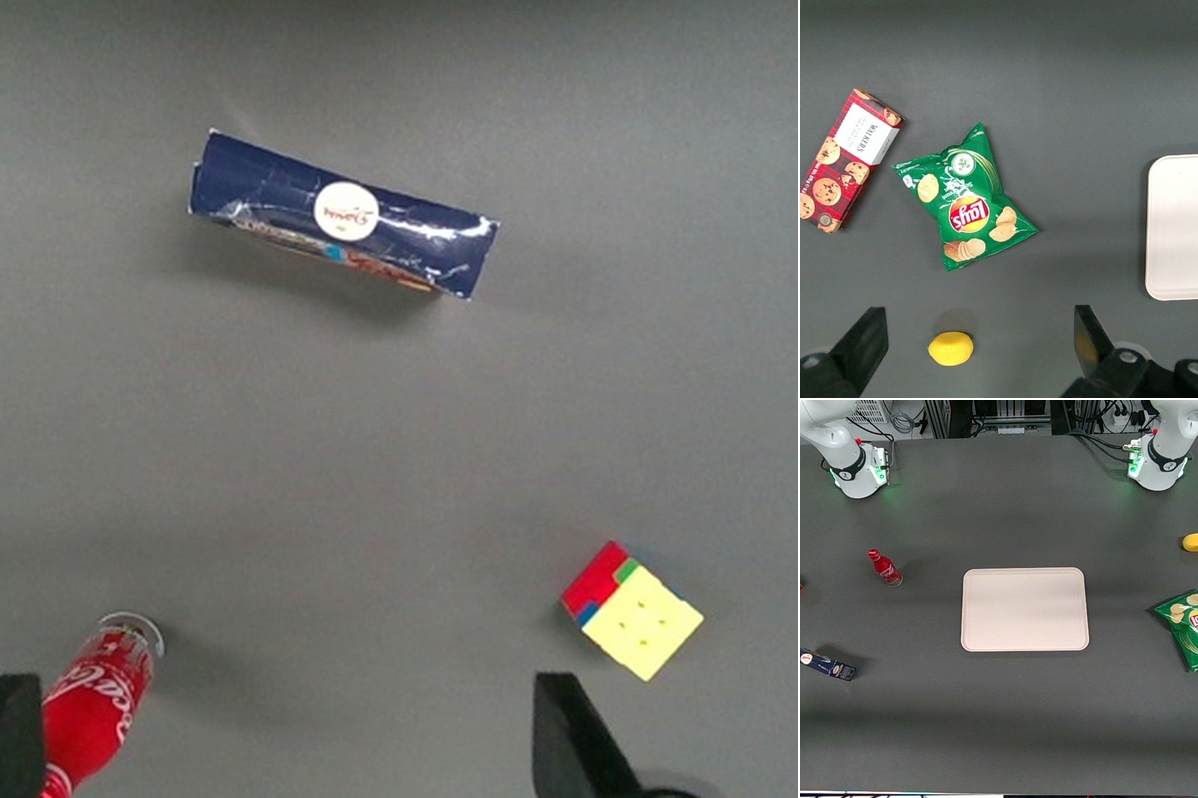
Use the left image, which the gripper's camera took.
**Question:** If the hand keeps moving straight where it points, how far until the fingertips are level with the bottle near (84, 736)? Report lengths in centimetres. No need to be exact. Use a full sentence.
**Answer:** In the pointing direction, the distance still to close between the jaws and the bottle near (84, 736) is 28 cm.

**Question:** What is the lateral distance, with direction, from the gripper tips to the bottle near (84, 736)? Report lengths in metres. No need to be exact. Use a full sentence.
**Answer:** Measured left/right from the fingertips, the bottle near (84, 736) sits 0.13 m to the left.

